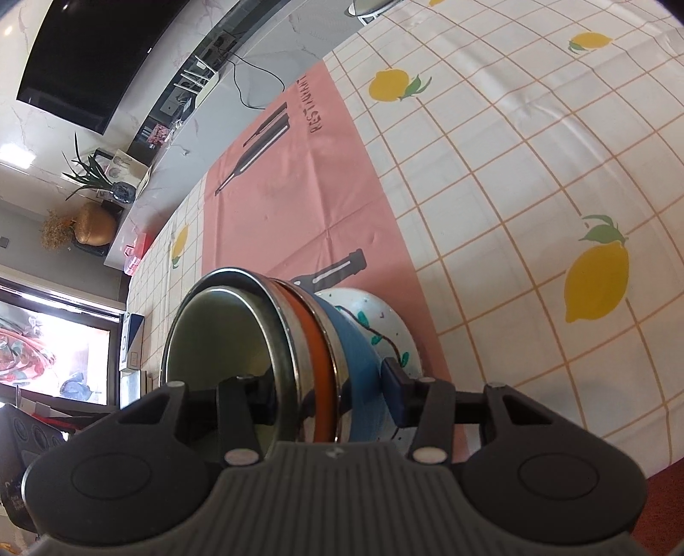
Input: Let me know whether the spot at (501, 223) is farther from the camera than 0.3 meters.
Output: No
Input: Tell me which of the spot at (371, 13) and the spot at (609, 249) sits nearer to the lens.
Output: spot at (609, 249)
Input: How far are the spot at (371, 13) and the spot at (562, 291) from each other? Give it in meters. Leave out the unit.
Output: 1.148
Input: Say the depth of the spot at (562, 291). Give it in meters. Leave out the unit.
Output: 0.149
Input: Estimate depth: the spot at (213, 97). Give it in meters. Leave out the unit.
Output: 1.213
Input: How far into the scene is the spot at (99, 224), counting from the camera? Give it in meters. Leave out the unit.
Output: 1.762
